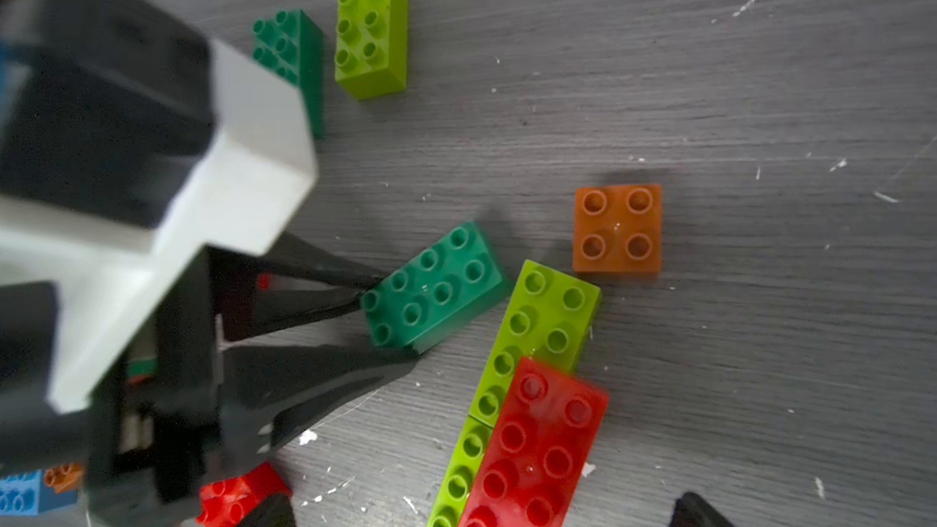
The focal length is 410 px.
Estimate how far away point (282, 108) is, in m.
0.09
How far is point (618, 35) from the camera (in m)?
0.19
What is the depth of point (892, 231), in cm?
14.4
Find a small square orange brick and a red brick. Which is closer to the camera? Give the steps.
Small square orange brick: at (618, 229), depth ≈ 15.7 cm
Red brick: at (533, 466), depth ≈ 13.3 cm
Comparison: 13.3 < 15.7
Answer: red brick
